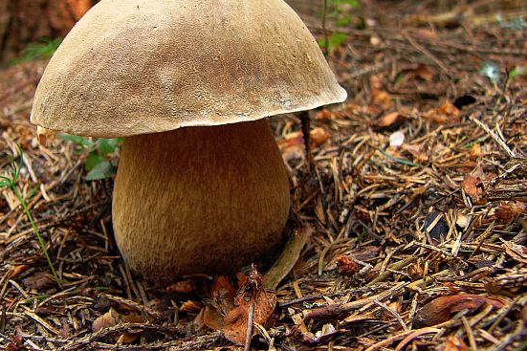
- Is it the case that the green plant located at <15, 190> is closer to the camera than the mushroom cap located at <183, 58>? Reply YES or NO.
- NO.
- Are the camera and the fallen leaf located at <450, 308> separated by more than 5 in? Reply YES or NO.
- YES.
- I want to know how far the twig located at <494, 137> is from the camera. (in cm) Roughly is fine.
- 29 cm.
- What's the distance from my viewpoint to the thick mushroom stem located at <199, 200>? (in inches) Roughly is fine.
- 11 in.
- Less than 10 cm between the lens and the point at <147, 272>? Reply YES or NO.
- NO.
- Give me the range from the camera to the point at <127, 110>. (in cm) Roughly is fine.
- 24 cm.
